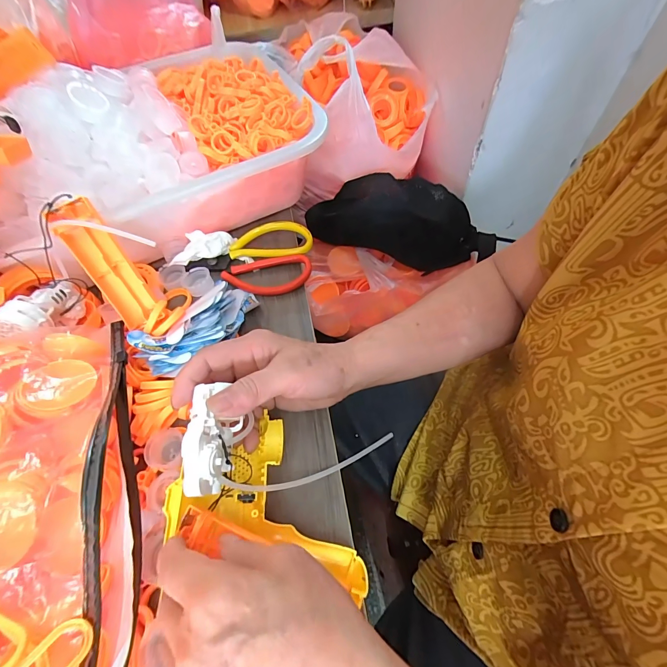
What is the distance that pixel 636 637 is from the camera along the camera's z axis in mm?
155

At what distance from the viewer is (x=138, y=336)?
294 millimetres

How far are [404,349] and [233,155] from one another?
0.262 metres

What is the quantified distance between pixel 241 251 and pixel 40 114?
195 mm

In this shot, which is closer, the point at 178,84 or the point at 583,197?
the point at 583,197

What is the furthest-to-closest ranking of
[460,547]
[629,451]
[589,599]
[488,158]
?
[488,158]
[460,547]
[589,599]
[629,451]

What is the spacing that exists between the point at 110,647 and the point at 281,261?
1.019 feet

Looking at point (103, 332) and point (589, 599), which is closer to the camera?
point (589, 599)

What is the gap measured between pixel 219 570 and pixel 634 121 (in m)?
0.312

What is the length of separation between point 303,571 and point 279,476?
0.104 m

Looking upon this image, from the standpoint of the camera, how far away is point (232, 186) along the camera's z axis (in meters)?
0.331

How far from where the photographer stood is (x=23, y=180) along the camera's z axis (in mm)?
301

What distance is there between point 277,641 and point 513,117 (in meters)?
0.582

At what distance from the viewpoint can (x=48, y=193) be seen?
300mm

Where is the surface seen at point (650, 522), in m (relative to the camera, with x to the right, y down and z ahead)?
(0.140, 0.083, 0.151)

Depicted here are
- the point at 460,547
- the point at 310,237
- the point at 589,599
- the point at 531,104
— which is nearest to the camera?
the point at 589,599

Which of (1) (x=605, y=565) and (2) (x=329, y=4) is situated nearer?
(1) (x=605, y=565)

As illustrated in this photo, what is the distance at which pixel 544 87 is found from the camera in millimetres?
431

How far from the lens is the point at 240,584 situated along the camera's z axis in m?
0.146

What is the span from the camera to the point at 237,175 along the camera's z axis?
316 mm

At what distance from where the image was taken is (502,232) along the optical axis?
65.1 centimetres

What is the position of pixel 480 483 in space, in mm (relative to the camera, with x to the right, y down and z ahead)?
(121, 123, 280)

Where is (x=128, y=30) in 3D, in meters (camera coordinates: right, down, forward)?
(-0.269, -0.397, 0.448)
